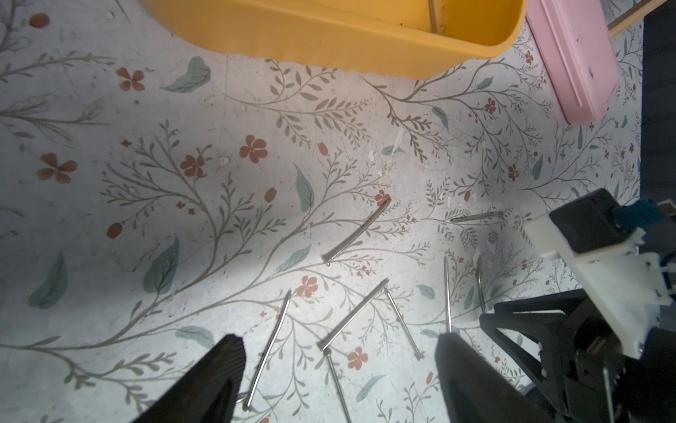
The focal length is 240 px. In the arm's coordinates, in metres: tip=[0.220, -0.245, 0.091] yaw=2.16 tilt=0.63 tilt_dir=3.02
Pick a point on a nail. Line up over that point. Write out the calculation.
Nail: pixel (374, 293)
Where the gripper would land: (290, 288)
Gap right in the picture ≈ 0.068 m
Gap up in the picture ≈ -0.012 m
Picture right, in the arm's axes = (cos(yaw), sin(yaw)) = (cos(2.16), sin(2.16)) = (-0.556, 0.831)
Picture up, in the arm's axes = (-sin(yaw), cos(yaw)) = (-0.831, -0.556)
Move = gap right × picture right + gap up × picture up = 0.068 × (-0.556, 0.831) + (-0.012) × (-0.831, -0.556) = (-0.028, 0.063) m
Goal = tip + move = (0.220, -0.245) + (-0.028, 0.063) = (0.192, -0.182) m
Length of the move = √((-0.028)² + 0.063²) = 0.069 m
Lined up before the move (within 0.02 m)? 0.069 ≥ 0.02, so no
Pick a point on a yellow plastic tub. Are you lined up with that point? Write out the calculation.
Yellow plastic tub: pixel (364, 36)
Where the gripper would land: (290, 288)
Gap right in the picture ≈ 0.025 m
Gap up in the picture ≈ 0.135 m
Picture right, in the arm's axes = (cos(yaw), sin(yaw)) = (cos(2.16), sin(2.16)) = (-0.556, 0.831)
Picture up, in the arm's axes = (-sin(yaw), cos(yaw)) = (-0.831, -0.556)
Move = gap right × picture right + gap up × picture up = 0.025 × (-0.556, 0.831) + 0.135 × (-0.831, -0.556) = (-0.126, -0.054) m
Goal = tip + move = (0.220, -0.245) + (-0.126, -0.054) = (0.094, -0.299) m
Length of the move = √((-0.126)² + (-0.054)²) = 0.137 m
Lined up (within 0.02 m)? 0.137 ≥ 0.02, so no
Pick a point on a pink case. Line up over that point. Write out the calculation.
Pink case: pixel (569, 27)
Where the gripper would land: (290, 288)
Gap right in the picture ≈ 0.287 m
Gap up in the picture ≈ 0.231 m
Picture right, in the arm's axes = (cos(yaw), sin(yaw)) = (cos(2.16), sin(2.16)) = (-0.556, 0.831)
Picture up, in the arm's axes = (-sin(yaw), cos(yaw)) = (-0.831, -0.556)
Move = gap right × picture right + gap up × picture up = 0.287 × (-0.556, 0.831) + 0.231 × (-0.831, -0.556) = (-0.352, 0.110) m
Goal = tip + move = (0.220, -0.245) + (-0.352, 0.110) = (-0.132, -0.135) m
Length of the move = √((-0.352)² + 0.110²) = 0.369 m
Lined up before the move (within 0.02 m)? 0.369 ≥ 0.02, so no
